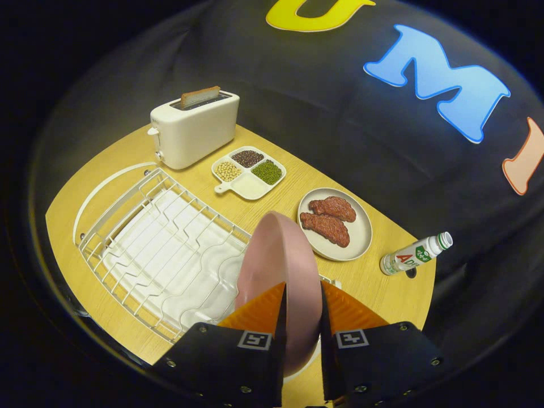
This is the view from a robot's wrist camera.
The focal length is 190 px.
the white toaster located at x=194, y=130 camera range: 14.2 in
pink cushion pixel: pink cushion not found
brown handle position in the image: not visible
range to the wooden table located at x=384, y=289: 12.9 in
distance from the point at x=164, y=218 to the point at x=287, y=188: 12.1 in
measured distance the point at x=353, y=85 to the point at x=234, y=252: 20.7 in
